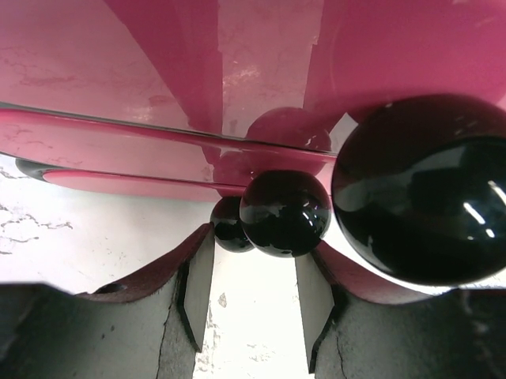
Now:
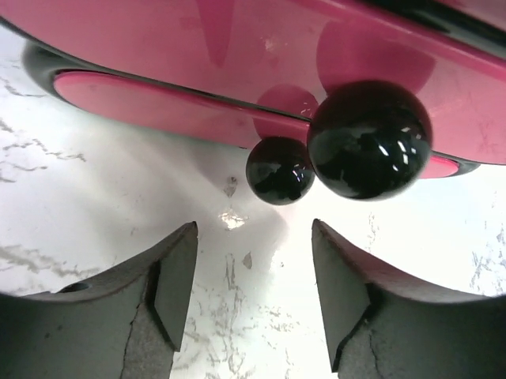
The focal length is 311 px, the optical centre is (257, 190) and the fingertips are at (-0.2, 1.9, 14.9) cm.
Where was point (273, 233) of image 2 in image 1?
[242, 274]
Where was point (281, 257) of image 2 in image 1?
[252, 294]
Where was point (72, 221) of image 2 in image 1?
[63, 282]
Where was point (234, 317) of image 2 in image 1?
[214, 353]
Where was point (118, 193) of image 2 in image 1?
[103, 253]
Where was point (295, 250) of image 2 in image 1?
[264, 286]
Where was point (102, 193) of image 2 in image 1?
[89, 254]
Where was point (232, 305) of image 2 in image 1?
[211, 342]
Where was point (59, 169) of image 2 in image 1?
[50, 237]
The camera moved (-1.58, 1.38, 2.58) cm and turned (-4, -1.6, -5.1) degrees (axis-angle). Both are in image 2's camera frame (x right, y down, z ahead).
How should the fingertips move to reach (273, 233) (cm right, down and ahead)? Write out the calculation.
Match in image 1: (242, 274)
Lens distortion: small
Without the rotation = (242, 274) rotated by (4, 1.6, 5.1) degrees = (245, 250)
Disparity in x = 245 − 273 = -28 px
Pixels from centre = 245 − 257 = -12 px
Depth = (focal length × move right − pixels from centre × move ahead) / disparity = (311 × (-1.58) − (-12) × 2.58) / (-28) = (-491.38 − (-30.96)) / (-28) = -460.42 / (-28) = 16.4 cm
Right of the camera = (x − centre x) × depth / focal length = (273 − 257) × 16.4 / 311 = 0.8 cm
Down from the camera = (y − centre y) × depth / focal length = (233 − 190) × 16.4 / 311 = 2.3 cm
From the fingertips = (right, down, depth) − fingertips = (0.8, 2.3, 16.4) − (-0.2, 1.9, 14.9) = (1.0, 0.4, 1.5) cm
Between the fingers? maybe
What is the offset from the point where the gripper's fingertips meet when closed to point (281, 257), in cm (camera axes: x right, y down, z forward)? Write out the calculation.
Match in image 1: (252, 294)
Lens distortion: small
Without the rotation = (252, 294) rotated by (4, 1.6, 5.1) degrees = (253, 270)
Disparity in x = 253 − 281 = -28 px
Pixels from centre = 253 − 257 = -4 px
Depth = (focal length × move right − pixels from centre × move ahead) / disparity = (311 × (-1.58) − (-4) × 2.58) / (-28) = (-491.38 − (-10.32)) / (-28) = -481.06 / (-28) = 17.2 cm
Right of the camera = (x − centre x) × depth / focal length = (281 − 257) × 17.2 / 311 = 1.3 cm
Down from the camera = (y − centre y) × depth / focal length = (257 − 190) × 17.2 / 311 = 3.7 cm
From the fingertips = (right, down, depth) − fingertips = (1.3, 3.7, 17.2) − (-0.2, 1.9, 14.9) = (1.5, 1.8, 2.3) cm
Between the fingers? no
